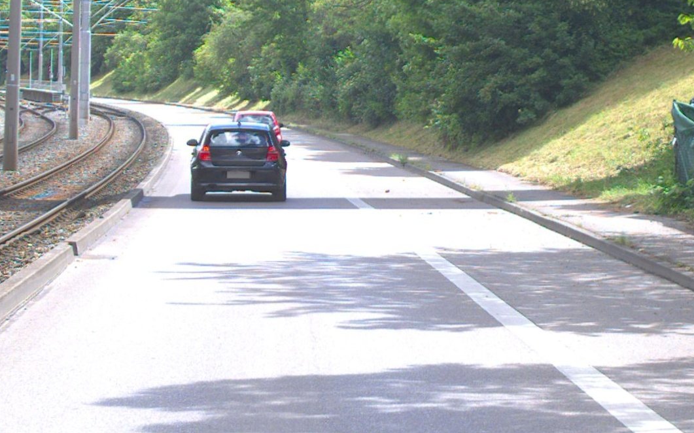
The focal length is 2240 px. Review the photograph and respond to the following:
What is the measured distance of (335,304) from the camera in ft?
62.7

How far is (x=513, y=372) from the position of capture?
1425cm

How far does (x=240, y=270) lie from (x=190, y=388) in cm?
1031

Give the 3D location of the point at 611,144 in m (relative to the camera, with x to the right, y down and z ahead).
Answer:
(5.97, -1.63, 50.61)

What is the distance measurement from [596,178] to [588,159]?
521cm

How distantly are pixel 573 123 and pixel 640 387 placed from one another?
43.3 meters

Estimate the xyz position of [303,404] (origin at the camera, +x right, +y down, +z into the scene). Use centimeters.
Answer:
(-25, 105, 1258)

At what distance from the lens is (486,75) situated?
58.9m

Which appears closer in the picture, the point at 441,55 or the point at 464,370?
the point at 464,370

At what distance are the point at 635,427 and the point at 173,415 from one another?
252cm

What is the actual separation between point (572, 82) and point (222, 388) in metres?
45.3

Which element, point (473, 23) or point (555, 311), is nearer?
point (555, 311)

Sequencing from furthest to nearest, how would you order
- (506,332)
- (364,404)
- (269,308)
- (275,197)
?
(275,197) → (269,308) → (506,332) → (364,404)

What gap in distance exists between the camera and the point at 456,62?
70935 millimetres

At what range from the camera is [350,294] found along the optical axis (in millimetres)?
20169

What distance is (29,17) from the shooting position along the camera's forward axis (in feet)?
178

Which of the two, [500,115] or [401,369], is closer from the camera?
[401,369]

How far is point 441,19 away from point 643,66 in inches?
481

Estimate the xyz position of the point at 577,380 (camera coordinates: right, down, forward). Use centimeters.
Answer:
(143, 101, 1387)

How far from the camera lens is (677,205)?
32.6m

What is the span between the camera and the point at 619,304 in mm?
19504

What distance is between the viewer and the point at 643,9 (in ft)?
192

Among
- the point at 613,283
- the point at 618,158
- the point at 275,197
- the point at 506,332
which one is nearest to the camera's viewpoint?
the point at 506,332
